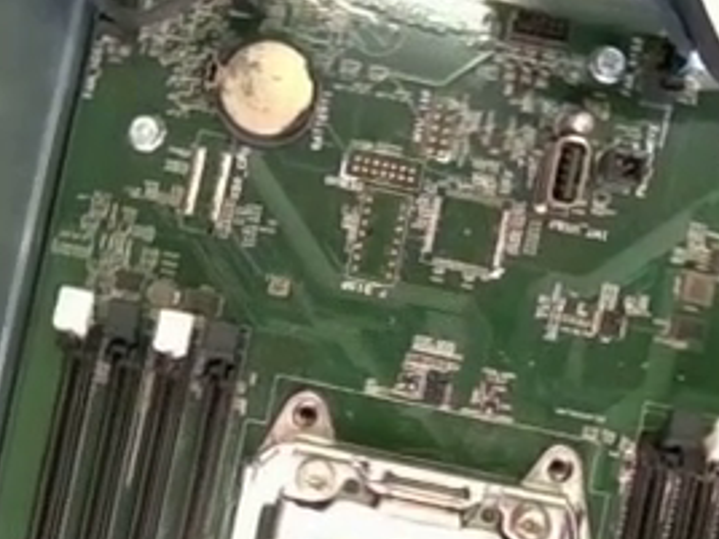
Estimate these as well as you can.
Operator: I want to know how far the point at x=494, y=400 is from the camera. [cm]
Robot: 22.9
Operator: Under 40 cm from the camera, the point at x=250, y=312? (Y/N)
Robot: Y.
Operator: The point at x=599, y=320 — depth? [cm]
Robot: 23.0
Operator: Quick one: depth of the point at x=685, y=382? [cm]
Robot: 23.1
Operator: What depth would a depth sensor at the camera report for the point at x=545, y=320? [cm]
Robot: 23.0
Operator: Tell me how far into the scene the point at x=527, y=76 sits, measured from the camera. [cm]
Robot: 23.3
